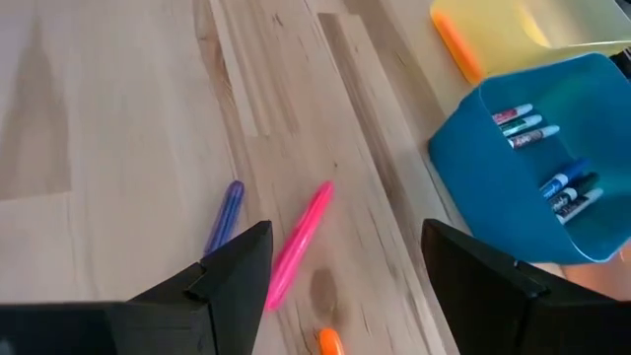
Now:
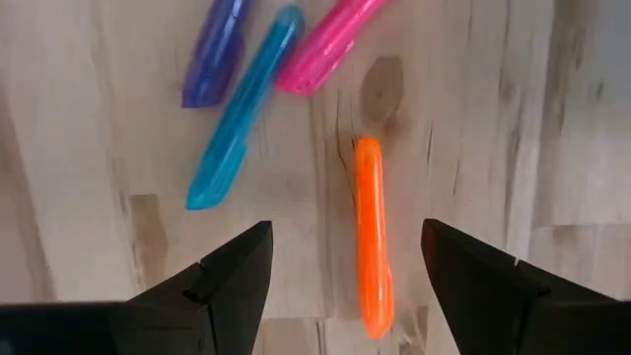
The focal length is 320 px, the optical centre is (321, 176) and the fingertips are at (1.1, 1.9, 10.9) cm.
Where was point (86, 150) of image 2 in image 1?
out of view
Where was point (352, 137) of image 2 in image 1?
[313, 332]
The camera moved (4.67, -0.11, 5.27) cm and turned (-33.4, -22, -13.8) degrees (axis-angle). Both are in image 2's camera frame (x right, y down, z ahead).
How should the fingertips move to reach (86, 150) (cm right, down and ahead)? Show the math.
Same point in image 1: out of view, so can't triangulate
Depth ≈ 13.8 cm
Right of the camera ≈ -10.3 cm
Down from the camera ≈ -1.2 cm
From the fingertips = (right, down, depth) − fingertips = (-10.3, -1.2, 13.8) − (1.1, 1.9, 10.9) = (-11.4, -3.1, 2.9) cm
Between the fingers? no
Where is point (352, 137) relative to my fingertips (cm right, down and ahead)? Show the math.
Same point in image 1: (313, 332)
Lens distortion: small
Without the rotation = (313, 332) rotated by (33.4, 22, 13.8) degrees = (424, 146)
Shift in x = 424 − 352 = 72 px
Pixels from centre = 424 − 321 = 103 px
Depth = (focal length × move right − pixels from centre × move ahead) ÷ shift = (320 × 4.67 − 103 × 5.27) ÷ 72 = (1494.4 − 542.81) ÷ 72 = 951.59 ÷ 72 = 13.2 cm
Right of the camera = (x − centre x) × depth ÷ focal length = (352 − 321) × 13.2 ÷ 320 = 1.3 cm
Down from the camera = (y − centre y) × depth ÷ focal length = (137 − 176) × 13.2 ÷ 320 = -1.6 cm
From the fingertips = (right, down, depth) − fingertips = (1.3, -1.6, 13.2) − (1.1, 1.9, 10.9) = (0.2, -3.5, 2.3) cm
Between the fingers? no
